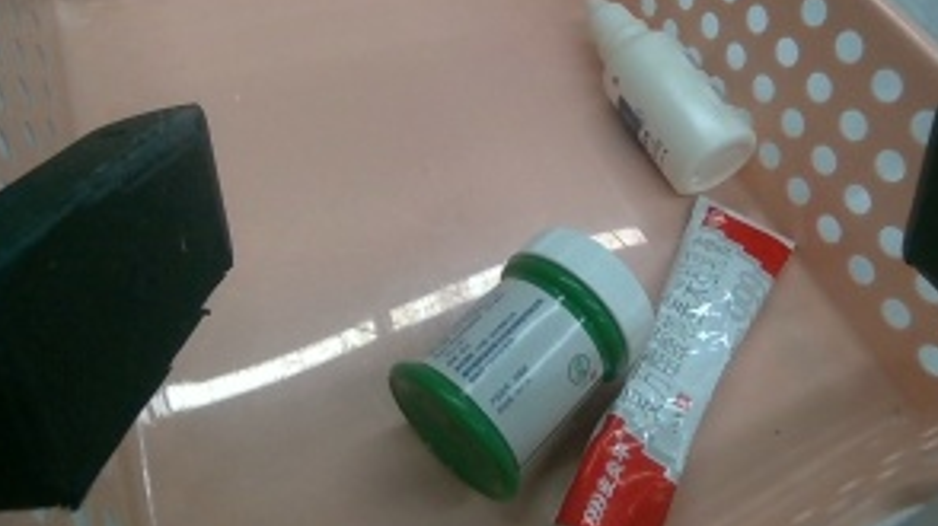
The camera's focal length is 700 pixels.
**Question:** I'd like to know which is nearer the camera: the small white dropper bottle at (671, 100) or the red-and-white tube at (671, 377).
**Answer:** the red-and-white tube

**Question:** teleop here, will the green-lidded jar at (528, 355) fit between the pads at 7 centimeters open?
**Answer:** yes

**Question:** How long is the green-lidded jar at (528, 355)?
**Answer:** ~6.5 centimeters

